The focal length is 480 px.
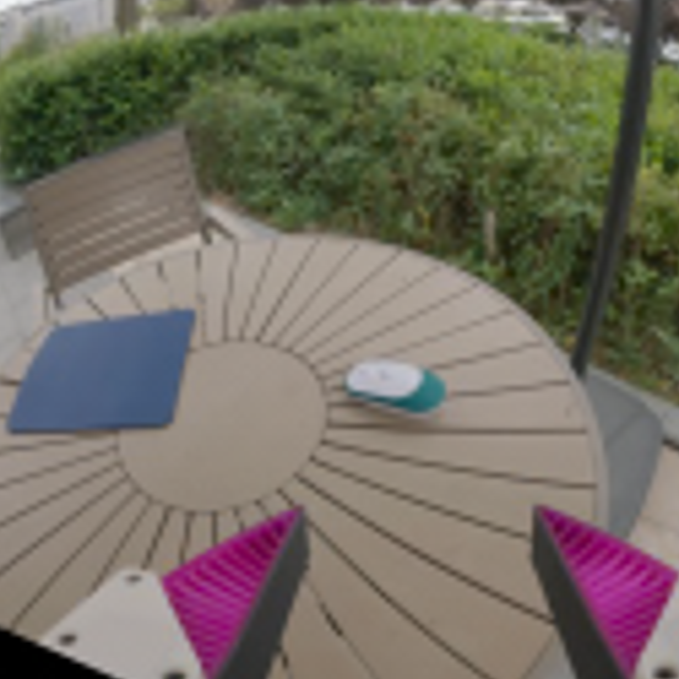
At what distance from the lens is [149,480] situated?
0.428 metres

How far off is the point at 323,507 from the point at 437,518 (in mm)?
99

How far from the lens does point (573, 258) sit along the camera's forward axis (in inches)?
58.58

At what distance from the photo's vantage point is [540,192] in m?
1.508

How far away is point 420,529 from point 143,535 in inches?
9.86

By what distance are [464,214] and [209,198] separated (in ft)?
5.832

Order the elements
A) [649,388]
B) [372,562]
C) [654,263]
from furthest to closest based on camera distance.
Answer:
1. [649,388]
2. [654,263]
3. [372,562]

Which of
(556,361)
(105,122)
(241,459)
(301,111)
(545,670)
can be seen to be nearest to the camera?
(545,670)

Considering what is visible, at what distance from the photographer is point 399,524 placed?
1.241 ft

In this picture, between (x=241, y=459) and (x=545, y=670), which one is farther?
(x=241, y=459)

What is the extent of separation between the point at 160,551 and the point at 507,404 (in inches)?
14.66

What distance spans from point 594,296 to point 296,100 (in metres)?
2.035

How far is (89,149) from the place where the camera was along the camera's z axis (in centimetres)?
286.7

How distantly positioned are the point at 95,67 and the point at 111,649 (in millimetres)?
3581

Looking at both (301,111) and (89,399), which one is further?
(301,111)

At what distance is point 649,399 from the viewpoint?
137.8cm

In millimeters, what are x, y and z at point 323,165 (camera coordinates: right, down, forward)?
(-105, -875, 2304)

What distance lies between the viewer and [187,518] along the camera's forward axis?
15.68 inches

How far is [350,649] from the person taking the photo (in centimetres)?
29.7

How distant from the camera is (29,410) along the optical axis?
0.503m

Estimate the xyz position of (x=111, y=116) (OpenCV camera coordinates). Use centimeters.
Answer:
(-172.4, -156.0, 286.1)

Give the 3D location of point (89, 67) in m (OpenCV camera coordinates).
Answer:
(-1.836, -1.818, 2.519)

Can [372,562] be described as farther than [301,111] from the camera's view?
No
